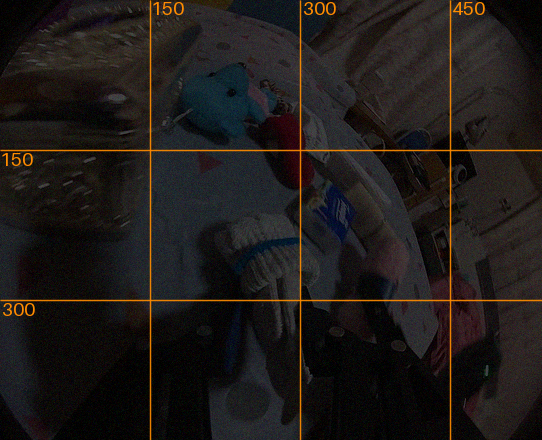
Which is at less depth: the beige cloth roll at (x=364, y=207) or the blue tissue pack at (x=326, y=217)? the blue tissue pack
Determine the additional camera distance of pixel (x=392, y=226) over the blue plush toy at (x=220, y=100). 0.205m
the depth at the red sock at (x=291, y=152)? 0.211m
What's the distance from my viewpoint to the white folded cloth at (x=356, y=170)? 0.248m
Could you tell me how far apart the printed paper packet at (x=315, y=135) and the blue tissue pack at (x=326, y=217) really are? 0.144m
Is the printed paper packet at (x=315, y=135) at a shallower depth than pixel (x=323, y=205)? no
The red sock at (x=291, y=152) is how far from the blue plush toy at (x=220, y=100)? 0.094m
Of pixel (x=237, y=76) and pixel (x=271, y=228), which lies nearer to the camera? pixel (x=271, y=228)
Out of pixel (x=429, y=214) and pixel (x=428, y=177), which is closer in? pixel (x=428, y=177)
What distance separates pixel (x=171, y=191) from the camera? 0.142m
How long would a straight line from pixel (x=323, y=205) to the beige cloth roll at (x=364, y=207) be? 0.086m
